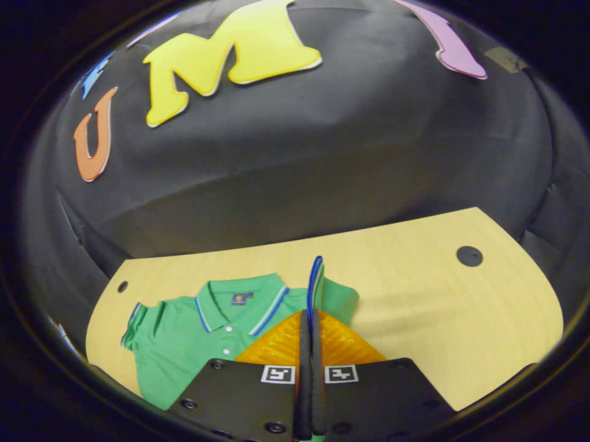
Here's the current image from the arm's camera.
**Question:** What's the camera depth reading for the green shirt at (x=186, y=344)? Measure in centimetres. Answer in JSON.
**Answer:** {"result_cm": 21.5}

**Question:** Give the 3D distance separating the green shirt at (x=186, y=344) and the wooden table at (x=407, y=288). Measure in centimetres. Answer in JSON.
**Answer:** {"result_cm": 35.5}

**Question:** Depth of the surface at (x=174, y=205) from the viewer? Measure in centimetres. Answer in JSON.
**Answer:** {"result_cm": 35.9}

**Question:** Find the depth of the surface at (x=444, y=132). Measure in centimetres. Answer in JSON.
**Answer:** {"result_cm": 24.2}

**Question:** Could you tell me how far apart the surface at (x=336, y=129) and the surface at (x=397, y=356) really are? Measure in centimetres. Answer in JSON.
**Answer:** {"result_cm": 36.3}

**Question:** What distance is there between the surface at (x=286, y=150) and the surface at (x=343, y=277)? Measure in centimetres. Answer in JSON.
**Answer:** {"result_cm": 24.5}

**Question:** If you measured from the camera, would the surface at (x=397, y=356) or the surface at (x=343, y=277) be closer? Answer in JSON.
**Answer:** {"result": "surface at (x=397, y=356)"}

